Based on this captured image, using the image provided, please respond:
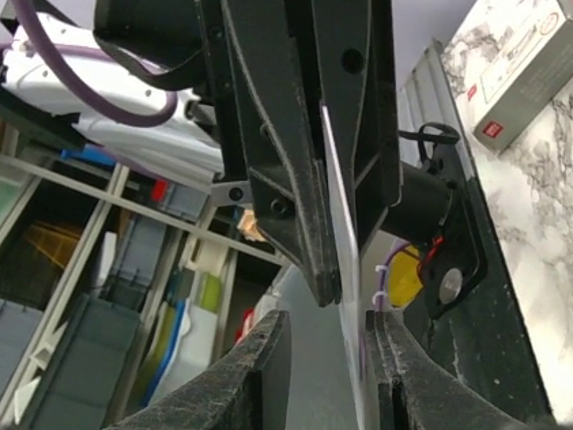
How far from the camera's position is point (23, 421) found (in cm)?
194.5

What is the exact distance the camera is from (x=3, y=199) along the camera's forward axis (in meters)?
2.74

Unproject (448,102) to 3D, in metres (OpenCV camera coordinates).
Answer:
(0.171, -0.118, 0.609)

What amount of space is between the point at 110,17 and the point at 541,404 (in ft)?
1.00

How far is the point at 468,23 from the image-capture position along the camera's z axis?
632 millimetres

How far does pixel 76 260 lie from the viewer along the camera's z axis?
2.56 metres

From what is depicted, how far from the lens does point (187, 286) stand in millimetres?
2653

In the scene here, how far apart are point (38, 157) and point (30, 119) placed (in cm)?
244.9

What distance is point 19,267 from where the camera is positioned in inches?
101.28

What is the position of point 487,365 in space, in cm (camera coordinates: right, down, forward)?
(13.6, 10.2, 38.1)

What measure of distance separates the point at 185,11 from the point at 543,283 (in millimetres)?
261

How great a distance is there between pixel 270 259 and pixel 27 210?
3.568 ft

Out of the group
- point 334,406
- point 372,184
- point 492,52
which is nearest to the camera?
point 372,184

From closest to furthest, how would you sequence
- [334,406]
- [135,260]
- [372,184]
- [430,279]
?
[372,184] < [430,279] < [334,406] < [135,260]

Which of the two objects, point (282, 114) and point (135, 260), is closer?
point (282, 114)

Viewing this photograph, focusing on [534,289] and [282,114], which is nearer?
[282,114]

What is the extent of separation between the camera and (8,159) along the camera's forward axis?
2736 mm

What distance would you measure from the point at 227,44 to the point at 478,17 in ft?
1.58

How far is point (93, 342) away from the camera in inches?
87.19

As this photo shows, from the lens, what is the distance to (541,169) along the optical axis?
40.5 centimetres

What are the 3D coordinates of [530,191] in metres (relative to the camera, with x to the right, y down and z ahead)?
(0.175, -0.017, 0.408)

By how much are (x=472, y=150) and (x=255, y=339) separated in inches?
17.27

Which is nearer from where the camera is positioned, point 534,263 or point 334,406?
point 534,263
